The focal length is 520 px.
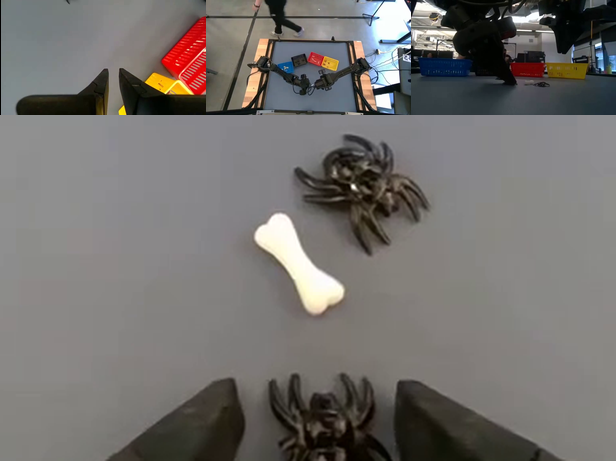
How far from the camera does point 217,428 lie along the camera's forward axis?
0.269 feet

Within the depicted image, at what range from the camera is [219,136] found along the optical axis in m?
0.13

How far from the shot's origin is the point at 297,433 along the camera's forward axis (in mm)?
103

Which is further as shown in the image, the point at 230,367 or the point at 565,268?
the point at 565,268

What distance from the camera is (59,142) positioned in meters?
0.12

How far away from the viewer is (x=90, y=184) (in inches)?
4.69

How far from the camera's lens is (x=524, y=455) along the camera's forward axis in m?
0.07

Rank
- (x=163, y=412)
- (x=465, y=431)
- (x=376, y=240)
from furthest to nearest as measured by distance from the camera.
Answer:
(x=376, y=240), (x=163, y=412), (x=465, y=431)

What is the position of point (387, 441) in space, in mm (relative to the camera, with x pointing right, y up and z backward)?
(16, -31, -107)

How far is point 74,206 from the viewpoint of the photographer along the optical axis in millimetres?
117

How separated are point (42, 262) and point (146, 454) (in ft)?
0.21

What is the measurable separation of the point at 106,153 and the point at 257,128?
0.04 metres

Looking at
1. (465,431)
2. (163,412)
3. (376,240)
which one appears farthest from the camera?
(376,240)

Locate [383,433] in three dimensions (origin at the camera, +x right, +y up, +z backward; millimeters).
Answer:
(15, -30, -107)

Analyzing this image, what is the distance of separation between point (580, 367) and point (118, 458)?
100 mm

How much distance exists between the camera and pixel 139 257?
0.11 meters

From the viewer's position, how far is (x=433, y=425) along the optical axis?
84mm

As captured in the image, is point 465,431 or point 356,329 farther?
point 356,329

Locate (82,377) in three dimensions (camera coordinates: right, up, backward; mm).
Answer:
(-47, -19, -102)

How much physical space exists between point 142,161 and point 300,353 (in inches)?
2.37

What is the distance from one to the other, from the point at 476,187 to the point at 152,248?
0.08 m

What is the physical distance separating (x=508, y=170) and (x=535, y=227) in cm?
1.7
